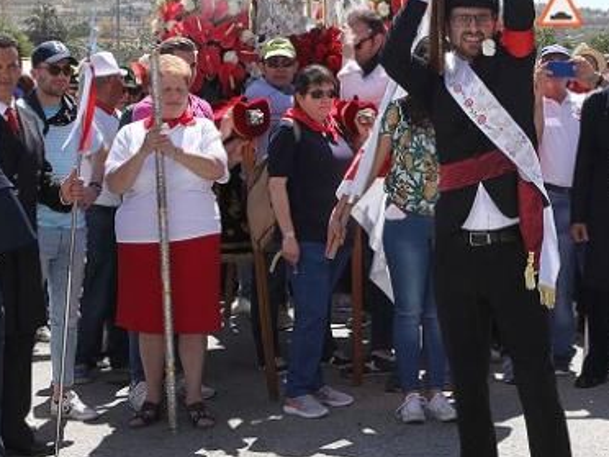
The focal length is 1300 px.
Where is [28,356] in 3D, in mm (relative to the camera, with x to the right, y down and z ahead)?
(-1349, 621, 6732)

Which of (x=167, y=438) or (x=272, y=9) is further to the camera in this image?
(x=272, y=9)

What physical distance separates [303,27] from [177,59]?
360 centimetres

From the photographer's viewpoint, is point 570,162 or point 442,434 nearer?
point 442,434

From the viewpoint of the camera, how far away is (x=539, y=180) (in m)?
5.08

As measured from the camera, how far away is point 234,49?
9934 mm

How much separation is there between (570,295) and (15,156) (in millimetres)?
3675

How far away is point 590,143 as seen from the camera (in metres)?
7.95

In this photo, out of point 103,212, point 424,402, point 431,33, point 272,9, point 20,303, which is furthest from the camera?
point 272,9

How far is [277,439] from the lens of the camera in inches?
272

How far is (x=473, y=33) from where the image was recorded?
505cm

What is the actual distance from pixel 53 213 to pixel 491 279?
3476mm

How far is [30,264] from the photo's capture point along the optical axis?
6.16 meters

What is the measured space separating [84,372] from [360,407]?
2112mm

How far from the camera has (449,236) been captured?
5.10 m

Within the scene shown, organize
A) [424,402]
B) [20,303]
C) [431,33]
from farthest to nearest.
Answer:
1. [424,402]
2. [20,303]
3. [431,33]

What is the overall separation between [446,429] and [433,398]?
0.30m

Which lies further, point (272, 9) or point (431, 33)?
point (272, 9)

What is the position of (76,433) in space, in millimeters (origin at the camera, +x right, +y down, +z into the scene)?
(-1207, 1087, 7300)

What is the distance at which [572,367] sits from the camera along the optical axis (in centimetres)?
849

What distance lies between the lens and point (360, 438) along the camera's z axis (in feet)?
22.5

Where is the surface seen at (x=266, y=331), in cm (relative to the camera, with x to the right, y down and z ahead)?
(-22, 61, 788)

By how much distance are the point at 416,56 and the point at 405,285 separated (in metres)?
2.43
